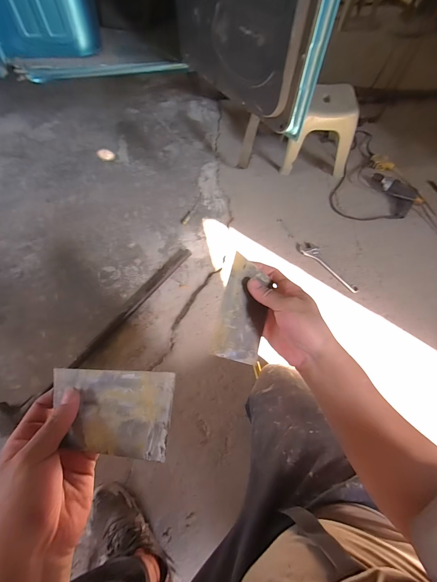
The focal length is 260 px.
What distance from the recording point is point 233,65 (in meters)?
0.794

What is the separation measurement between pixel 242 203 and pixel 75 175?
0.883 meters

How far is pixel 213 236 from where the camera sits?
1.195 metres

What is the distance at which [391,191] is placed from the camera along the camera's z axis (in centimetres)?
129.4

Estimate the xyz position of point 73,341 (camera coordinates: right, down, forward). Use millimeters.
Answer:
(-523, 184, 959)

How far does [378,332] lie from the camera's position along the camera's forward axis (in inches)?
40.28

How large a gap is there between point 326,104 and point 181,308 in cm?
116.9

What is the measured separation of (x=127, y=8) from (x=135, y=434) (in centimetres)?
186.3

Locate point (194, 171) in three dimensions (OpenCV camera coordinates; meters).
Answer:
(-0.129, -0.645, 1.423)

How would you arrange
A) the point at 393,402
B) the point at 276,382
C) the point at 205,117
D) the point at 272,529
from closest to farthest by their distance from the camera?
the point at 272,529 < the point at 276,382 < the point at 393,402 < the point at 205,117

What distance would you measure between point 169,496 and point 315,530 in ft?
1.662

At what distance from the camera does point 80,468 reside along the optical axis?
0.865 ft

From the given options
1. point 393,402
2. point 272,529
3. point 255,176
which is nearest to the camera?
point 272,529

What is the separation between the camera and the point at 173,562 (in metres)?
0.657

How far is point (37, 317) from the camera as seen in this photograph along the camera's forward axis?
99.1 centimetres

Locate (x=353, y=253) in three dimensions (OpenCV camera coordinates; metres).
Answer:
(0.588, -0.163, 1.151)

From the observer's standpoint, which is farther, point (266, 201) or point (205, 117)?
point (205, 117)

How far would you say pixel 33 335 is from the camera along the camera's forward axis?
95.7 cm

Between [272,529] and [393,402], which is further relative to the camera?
[393,402]

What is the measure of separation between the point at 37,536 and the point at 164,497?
0.649m

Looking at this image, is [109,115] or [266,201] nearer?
[266,201]

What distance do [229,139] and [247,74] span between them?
0.827 m

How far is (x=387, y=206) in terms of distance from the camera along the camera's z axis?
1256 mm
